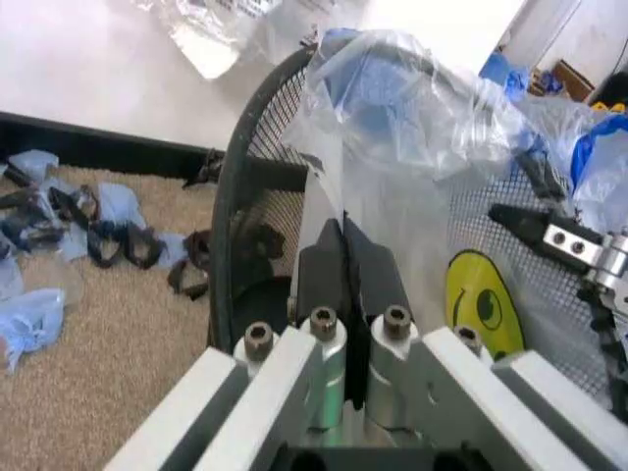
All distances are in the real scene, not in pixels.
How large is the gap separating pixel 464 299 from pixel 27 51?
49.4 cm

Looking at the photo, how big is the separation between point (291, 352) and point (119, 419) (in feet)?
1.122

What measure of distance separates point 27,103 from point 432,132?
468 mm

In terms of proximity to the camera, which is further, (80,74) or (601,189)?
(601,189)

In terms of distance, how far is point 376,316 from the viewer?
9.0 centimetres

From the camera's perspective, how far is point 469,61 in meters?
0.654

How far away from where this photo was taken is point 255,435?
0.057 m

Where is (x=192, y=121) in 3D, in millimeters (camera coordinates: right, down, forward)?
(-184, -132, 488)

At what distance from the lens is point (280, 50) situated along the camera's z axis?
0.405 meters

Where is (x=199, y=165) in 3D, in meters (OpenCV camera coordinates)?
(-0.187, -0.087, 0.527)

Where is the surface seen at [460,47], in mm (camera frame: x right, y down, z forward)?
(291, -277, 623)

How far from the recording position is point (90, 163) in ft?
1.480

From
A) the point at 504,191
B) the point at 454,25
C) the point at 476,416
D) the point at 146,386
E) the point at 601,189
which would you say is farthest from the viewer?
the point at 601,189

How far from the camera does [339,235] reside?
125 mm

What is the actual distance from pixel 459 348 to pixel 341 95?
0.458 ft

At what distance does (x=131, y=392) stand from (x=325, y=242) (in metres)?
0.326

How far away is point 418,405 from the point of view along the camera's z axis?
0.078m

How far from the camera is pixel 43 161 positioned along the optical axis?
0.409 meters

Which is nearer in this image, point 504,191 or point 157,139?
point 504,191

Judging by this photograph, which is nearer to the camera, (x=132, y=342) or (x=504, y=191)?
(x=504, y=191)

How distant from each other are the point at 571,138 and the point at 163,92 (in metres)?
1.014

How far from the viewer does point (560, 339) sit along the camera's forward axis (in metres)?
0.209

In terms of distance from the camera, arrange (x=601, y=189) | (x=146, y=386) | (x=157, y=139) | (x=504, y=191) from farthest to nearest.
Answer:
(x=601, y=189)
(x=157, y=139)
(x=146, y=386)
(x=504, y=191)
